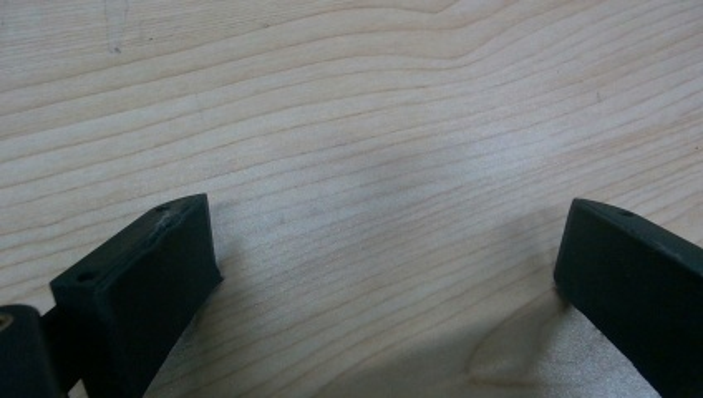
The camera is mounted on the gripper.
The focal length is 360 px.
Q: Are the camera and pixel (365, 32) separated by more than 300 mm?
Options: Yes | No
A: No
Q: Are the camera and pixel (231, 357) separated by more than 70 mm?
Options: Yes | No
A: Yes
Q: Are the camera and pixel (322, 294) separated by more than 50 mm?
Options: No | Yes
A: Yes
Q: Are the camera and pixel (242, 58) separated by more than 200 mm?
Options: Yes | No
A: No
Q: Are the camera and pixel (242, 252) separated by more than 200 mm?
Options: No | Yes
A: No
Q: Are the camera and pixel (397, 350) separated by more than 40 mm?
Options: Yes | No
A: Yes
